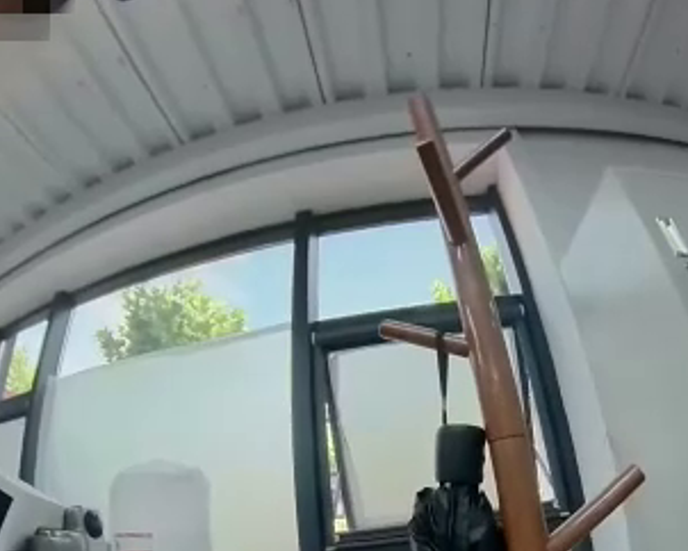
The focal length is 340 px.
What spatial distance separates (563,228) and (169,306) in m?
1.778

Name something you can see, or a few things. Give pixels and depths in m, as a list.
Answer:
- umbrella [454, 508]: 0.189 m
- pole [488, 395]: 0.234 m

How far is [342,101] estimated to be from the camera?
65.73 inches

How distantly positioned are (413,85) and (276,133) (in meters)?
0.642

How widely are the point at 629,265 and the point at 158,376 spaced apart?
1799mm

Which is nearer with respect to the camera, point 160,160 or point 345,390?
point 345,390

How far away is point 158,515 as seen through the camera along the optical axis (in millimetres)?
642

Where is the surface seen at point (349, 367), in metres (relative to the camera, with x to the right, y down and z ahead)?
(0.015, 0.356, 1.333)

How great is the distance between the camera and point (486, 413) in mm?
229

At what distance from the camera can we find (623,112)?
1406 mm

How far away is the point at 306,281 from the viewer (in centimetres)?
151.7

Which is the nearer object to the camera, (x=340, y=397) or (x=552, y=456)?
(x=552, y=456)

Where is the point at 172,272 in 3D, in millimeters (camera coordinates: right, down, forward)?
(-904, -56, 1858)

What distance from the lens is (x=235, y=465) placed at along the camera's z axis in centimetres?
116.9

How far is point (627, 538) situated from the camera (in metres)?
0.485

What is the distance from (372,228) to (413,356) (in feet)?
2.282

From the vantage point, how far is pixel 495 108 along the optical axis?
1.476 m

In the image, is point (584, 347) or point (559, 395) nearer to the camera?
point (584, 347)
